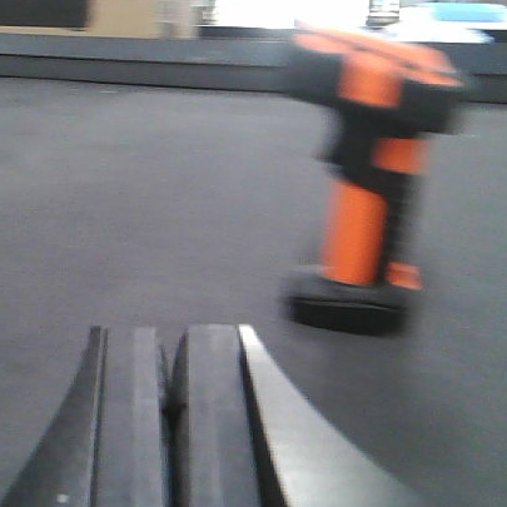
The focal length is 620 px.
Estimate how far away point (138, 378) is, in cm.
9.6
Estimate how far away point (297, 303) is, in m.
0.377
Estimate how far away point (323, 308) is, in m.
0.372
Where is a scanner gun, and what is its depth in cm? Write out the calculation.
Location: (373, 182)
Edge pixels: (328, 330), (387, 37)
Size in the image = √((387 - 328)² + (330 - 37)²) = 299 px
Real size ≈ 17.0 cm
Distance = focal length × real size / size in the image = 620 × 17.0 / 299 = 35.3 cm
